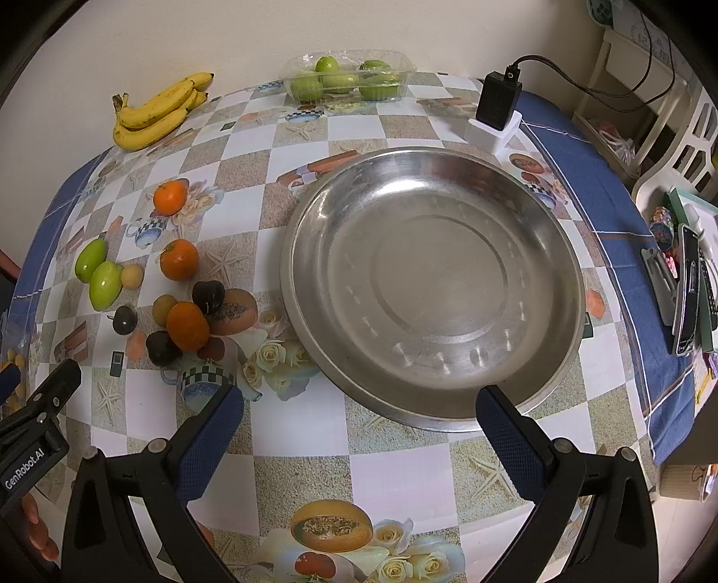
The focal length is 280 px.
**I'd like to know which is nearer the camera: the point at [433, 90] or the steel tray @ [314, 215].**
That would be the steel tray @ [314, 215].

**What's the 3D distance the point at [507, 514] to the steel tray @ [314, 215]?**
Approximately 26.3 centimetres.

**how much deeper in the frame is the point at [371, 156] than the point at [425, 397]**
4.9 centimetres more distance.

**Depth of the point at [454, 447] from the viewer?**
15.7 centimetres, roughly.

